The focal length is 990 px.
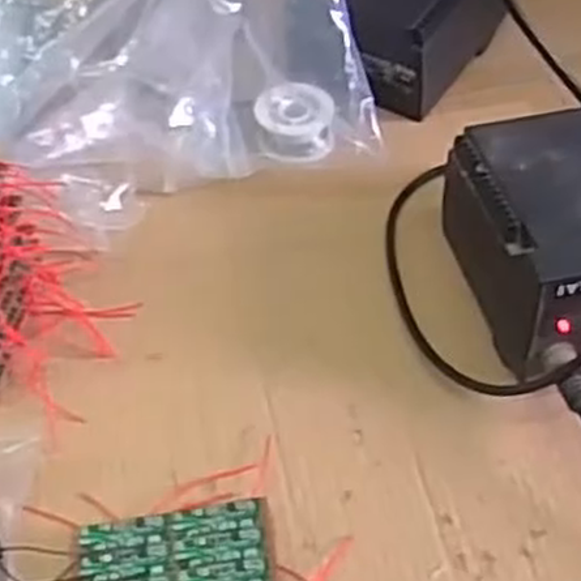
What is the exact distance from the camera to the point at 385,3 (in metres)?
0.687

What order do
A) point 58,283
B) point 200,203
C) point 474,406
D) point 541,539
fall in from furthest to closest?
point 200,203
point 58,283
point 474,406
point 541,539

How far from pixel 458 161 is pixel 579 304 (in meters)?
0.124

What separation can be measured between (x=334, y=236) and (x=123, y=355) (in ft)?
0.500

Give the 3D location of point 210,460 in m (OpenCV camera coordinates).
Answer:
(-0.042, 0.090, 0.528)

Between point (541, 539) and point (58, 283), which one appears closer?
point (541, 539)

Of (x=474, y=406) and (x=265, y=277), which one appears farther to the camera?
(x=265, y=277)

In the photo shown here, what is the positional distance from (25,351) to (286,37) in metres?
0.247

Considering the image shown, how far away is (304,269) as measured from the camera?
0.612 meters

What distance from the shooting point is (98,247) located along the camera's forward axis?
0.635 m

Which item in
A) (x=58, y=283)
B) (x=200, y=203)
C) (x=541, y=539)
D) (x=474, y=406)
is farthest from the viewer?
(x=200, y=203)

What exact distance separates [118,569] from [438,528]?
157mm

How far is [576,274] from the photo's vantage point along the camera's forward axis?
1.578 ft

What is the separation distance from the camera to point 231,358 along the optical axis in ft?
1.878

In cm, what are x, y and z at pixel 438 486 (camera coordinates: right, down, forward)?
(7.6, 10.1, 50.9)

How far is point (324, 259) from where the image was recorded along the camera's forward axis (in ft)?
2.028

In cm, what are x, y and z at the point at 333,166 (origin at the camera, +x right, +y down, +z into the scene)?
(3.0, -8.5, 67.2)

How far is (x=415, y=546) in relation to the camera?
1.604ft

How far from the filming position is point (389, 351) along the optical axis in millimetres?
563

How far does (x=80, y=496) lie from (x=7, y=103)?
0.826 ft

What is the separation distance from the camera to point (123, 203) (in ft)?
2.058

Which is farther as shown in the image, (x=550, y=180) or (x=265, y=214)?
(x=265, y=214)

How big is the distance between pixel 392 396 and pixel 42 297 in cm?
21.2
